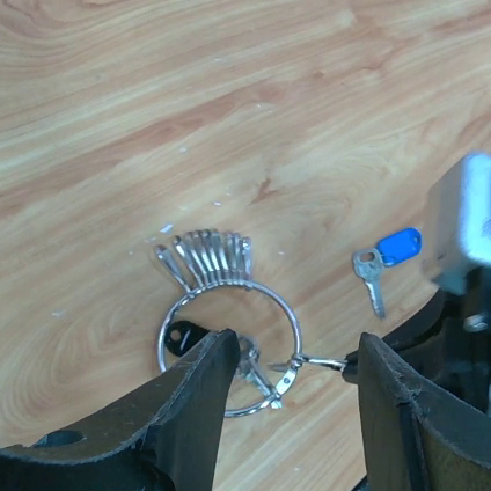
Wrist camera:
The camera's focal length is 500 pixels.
> After exchanging the two side halves of this picture, would the right half contain the long silver key located at column 367, row 259?
no
> Suppose the picture is rotated 270 degrees counterclockwise. Is the blue key located at column 397, row 246 then in the top or bottom half?
bottom
